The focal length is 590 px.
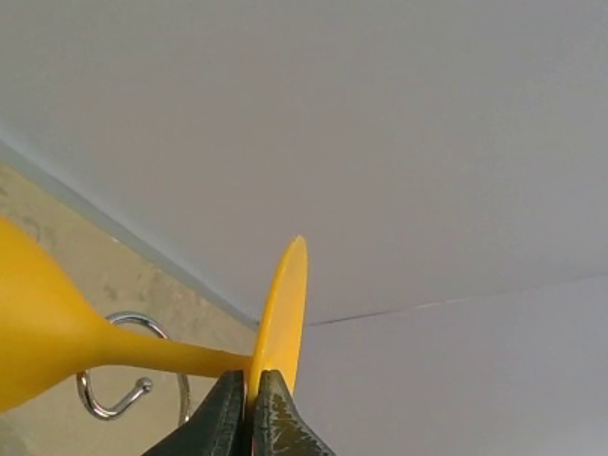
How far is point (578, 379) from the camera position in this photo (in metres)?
0.85

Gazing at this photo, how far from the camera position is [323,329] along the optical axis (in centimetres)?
104.9

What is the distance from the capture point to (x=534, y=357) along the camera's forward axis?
0.89 m

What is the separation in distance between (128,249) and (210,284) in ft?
0.60

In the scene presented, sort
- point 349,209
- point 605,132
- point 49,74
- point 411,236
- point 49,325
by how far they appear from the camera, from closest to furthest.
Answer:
point 49,325, point 49,74, point 605,132, point 349,209, point 411,236

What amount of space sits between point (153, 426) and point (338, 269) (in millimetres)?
349

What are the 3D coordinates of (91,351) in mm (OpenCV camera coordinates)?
(-58, 34, 156)

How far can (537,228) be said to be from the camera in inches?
30.81

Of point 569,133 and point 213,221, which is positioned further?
point 213,221

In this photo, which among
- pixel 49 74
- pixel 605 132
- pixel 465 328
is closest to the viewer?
pixel 49 74

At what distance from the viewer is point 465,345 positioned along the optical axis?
93.5 cm

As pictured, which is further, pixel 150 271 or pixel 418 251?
pixel 418 251

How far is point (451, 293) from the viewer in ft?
3.13

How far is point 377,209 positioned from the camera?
737 mm

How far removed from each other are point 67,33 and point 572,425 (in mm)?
801

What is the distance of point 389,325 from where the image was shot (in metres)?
1.00

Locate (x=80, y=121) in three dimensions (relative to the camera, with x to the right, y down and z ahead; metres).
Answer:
(-0.223, -0.105, 0.588)

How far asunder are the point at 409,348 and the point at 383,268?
180 mm

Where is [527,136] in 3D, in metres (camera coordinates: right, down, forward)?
(0.230, -0.093, 0.621)

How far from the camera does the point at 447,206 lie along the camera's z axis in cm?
73.3

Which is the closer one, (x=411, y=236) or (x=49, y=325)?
(x=49, y=325)

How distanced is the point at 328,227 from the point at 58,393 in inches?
15.05

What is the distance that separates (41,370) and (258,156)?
1.655 ft
